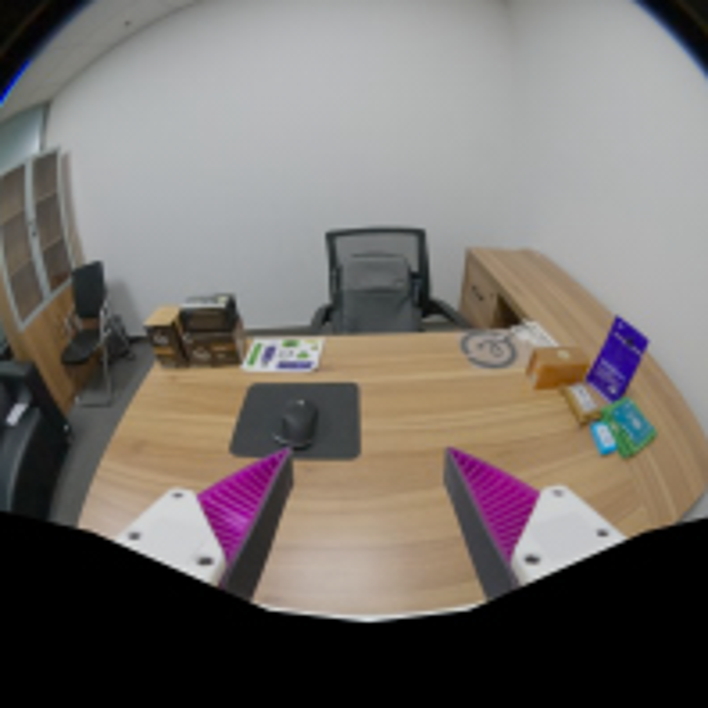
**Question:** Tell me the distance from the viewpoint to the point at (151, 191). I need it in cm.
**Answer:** 151.1 centimeters

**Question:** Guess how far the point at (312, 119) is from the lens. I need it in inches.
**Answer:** 53.4 inches

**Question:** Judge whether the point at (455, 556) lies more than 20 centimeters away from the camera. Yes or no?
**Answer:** yes

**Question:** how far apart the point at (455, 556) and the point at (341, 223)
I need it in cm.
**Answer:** 175.4 centimeters

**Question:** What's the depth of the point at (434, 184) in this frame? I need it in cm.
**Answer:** 159.4 centimeters

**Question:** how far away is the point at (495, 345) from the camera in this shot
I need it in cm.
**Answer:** 79.9 centimeters

